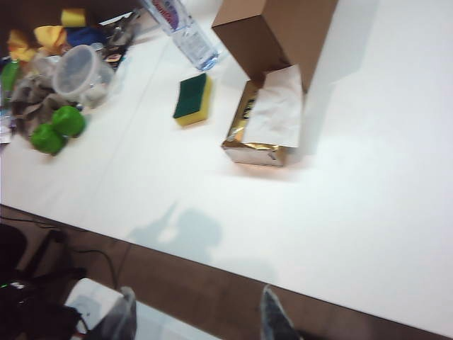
Work out how the tool tip must move in its own frame to touch the box at 267,35. Answer in cm.
Looks like 5.3cm to the right, 0.4cm up and 42.9cm forward.
